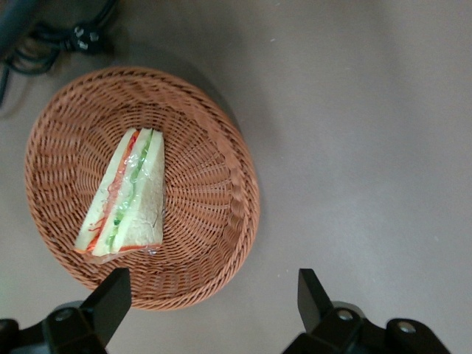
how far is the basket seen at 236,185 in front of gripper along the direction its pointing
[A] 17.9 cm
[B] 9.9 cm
[A]
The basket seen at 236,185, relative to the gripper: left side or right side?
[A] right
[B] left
[A]
